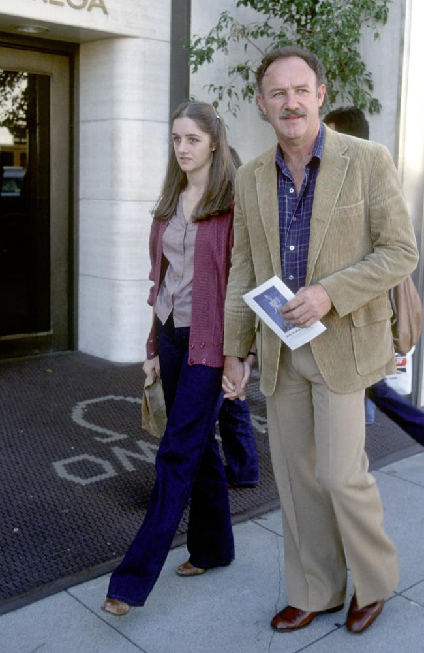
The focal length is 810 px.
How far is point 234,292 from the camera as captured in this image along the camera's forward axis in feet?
9.80

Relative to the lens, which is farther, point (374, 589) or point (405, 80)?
point (405, 80)

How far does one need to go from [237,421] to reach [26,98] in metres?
3.53

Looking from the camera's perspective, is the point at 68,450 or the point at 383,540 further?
the point at 68,450

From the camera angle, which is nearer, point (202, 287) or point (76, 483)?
point (202, 287)

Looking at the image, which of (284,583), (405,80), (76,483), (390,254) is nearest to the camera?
(390,254)

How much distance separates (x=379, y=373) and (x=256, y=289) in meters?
0.54

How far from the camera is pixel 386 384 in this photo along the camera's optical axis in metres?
4.39

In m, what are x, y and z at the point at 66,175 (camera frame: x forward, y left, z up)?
(6.80, 1.22, 1.26)

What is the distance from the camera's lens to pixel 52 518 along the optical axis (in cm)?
387

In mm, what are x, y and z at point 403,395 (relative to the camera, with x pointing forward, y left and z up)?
(5543, -1311, -471)

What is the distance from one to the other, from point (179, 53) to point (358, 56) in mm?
1416

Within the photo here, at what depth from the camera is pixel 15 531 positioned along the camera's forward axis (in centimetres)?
372

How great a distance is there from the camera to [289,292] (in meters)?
2.66

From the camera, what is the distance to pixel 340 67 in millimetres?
6281

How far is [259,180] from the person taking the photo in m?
2.85

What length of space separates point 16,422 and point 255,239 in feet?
9.55

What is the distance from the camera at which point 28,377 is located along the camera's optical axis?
6.25 m

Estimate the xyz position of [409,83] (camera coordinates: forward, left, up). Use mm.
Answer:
(5359, -1306, 1608)

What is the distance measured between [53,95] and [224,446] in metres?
3.62

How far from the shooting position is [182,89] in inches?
258

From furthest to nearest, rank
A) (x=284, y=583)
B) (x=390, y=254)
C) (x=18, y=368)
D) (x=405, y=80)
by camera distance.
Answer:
(x=18, y=368) → (x=405, y=80) → (x=284, y=583) → (x=390, y=254)

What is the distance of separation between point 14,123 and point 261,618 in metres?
4.63
